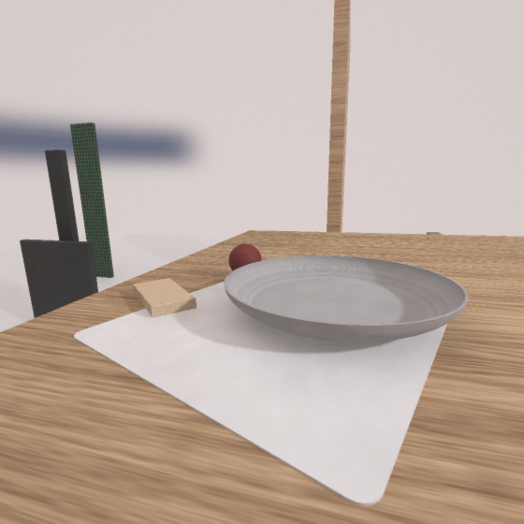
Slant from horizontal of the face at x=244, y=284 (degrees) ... 39
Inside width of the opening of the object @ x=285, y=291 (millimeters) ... 256
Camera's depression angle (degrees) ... 13
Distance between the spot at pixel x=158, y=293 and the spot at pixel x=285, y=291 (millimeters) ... 163
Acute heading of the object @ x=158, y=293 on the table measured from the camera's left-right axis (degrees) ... 58
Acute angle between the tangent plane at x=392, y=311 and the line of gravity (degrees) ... 90
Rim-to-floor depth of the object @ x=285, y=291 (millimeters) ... 29
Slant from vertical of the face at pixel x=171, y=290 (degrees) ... 90
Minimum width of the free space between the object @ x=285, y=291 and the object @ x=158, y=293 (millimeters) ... 41
